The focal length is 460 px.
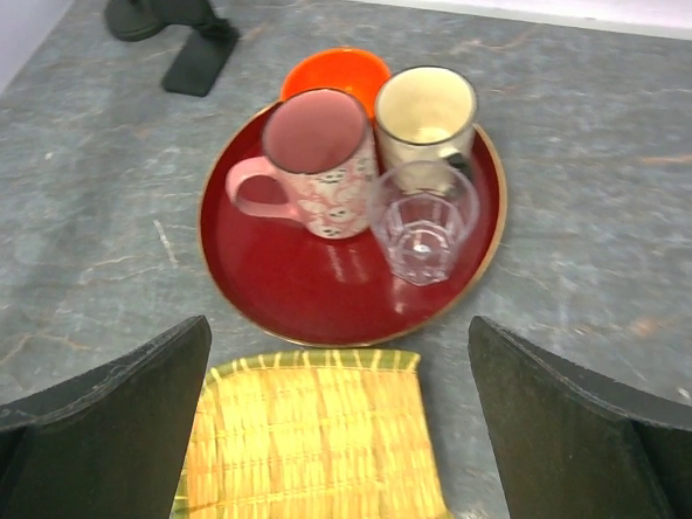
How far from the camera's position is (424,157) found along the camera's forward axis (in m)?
0.390

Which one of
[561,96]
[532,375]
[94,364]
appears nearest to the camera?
[532,375]

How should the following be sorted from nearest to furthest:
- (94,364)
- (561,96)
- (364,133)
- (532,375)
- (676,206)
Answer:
(532,375) < (364,133) < (676,206) < (94,364) < (561,96)

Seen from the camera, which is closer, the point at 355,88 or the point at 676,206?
the point at 676,206

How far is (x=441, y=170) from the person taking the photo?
380mm

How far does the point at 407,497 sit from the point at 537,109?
399mm

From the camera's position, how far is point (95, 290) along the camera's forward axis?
18.99 inches

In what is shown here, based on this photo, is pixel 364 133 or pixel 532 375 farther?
pixel 364 133

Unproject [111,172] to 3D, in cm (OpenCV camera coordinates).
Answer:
(-28.3, -10.5, 54.7)

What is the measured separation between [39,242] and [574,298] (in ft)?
1.873

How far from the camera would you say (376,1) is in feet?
1.942

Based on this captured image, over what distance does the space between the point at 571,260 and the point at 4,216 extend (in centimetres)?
63.5

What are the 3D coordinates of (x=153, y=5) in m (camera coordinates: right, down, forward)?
(-0.226, -0.298, 0.532)

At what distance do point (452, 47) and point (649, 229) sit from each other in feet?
0.972

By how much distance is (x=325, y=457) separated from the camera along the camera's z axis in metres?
0.368

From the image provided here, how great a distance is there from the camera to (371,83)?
1.554ft

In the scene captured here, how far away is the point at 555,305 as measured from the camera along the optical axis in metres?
0.398

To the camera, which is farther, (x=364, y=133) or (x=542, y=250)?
(x=542, y=250)

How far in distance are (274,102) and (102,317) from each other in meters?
0.309

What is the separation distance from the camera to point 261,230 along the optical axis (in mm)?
472

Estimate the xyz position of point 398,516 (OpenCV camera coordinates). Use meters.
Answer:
(0.038, 0.186, 0.328)

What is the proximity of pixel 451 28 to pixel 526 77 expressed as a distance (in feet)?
0.380

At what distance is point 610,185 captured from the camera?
0.434 meters
